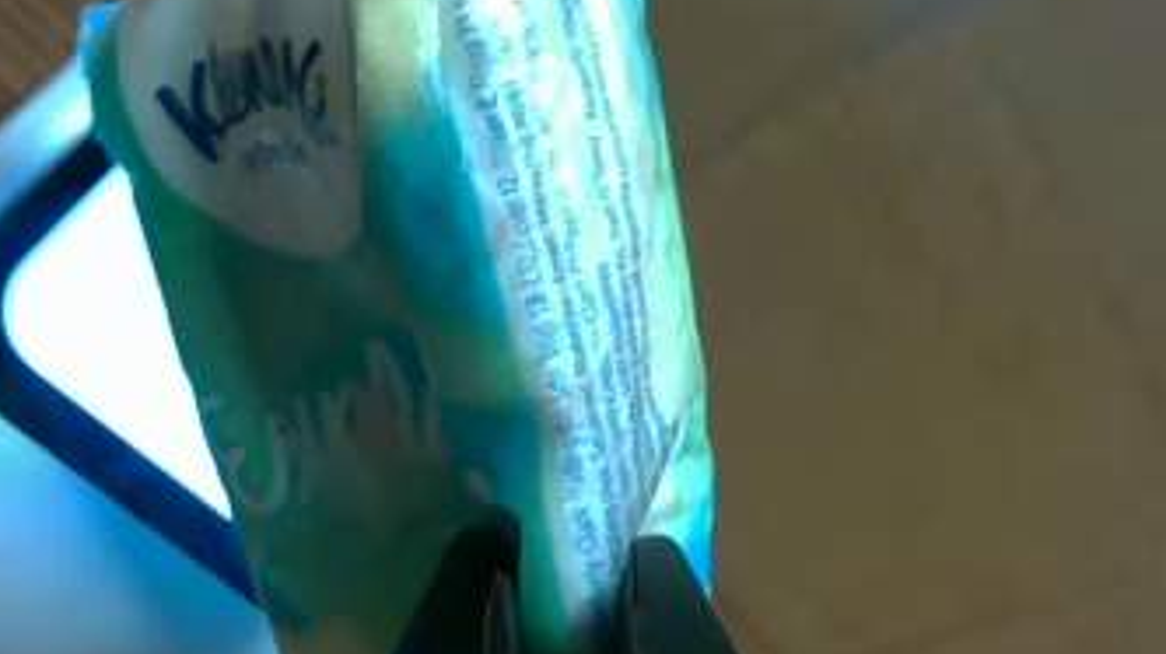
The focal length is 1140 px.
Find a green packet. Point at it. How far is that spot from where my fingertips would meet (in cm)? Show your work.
Where the fingertips would meet: pixel (596, 593), depth ≈ 9.5 cm
Green packet: pixel (372, 82), depth ≈ 7.8 cm
Forward = object depth − fingertip depth = 7.8 − 9.5 = -1.7 cm
Right of the fingertips ≈ -1.5 cm
Down from the fingertips ≈ -4.1 cm
Total distance = √(forward² + right² + down²) = √((-1.7)² + (-1.5)² + (-4.1)²) = 4.7 cm
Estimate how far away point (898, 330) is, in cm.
26.6
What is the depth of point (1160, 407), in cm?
25.3
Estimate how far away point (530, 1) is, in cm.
8.4
